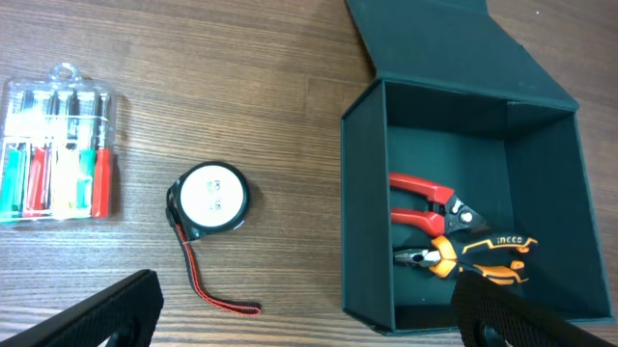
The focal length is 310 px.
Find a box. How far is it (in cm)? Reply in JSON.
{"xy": [460, 120], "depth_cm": 30.5}
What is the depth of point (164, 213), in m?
0.25
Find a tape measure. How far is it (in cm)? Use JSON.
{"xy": [207, 208], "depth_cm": 22.5}
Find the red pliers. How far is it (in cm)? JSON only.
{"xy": [449, 217], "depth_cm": 29.8}
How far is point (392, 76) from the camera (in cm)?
23.7
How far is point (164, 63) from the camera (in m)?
0.28
